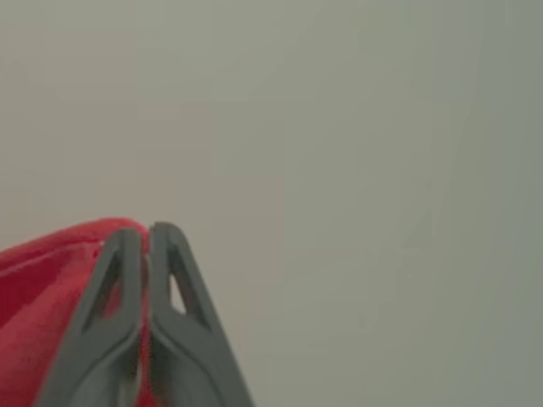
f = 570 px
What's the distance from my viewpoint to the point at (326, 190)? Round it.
roughly 34 centimeters
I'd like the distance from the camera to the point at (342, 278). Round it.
roughly 35 centimeters
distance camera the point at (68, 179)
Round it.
roughly 35 centimeters
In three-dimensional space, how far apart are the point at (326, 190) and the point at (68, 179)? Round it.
roughly 16 centimeters
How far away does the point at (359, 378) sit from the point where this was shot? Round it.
roughly 37 centimeters
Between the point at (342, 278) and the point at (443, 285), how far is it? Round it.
roughly 5 centimeters
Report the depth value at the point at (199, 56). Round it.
roughly 33 centimeters
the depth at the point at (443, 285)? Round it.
roughly 35 centimeters
